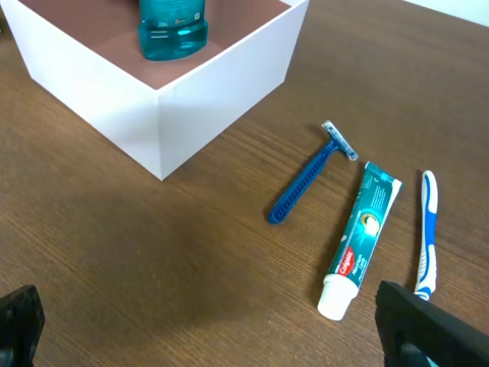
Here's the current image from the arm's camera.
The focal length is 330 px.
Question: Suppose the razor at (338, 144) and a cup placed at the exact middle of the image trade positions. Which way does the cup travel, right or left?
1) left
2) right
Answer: 2)

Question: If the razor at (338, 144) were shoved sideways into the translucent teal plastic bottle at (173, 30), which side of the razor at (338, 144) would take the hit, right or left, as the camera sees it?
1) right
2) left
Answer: 2)

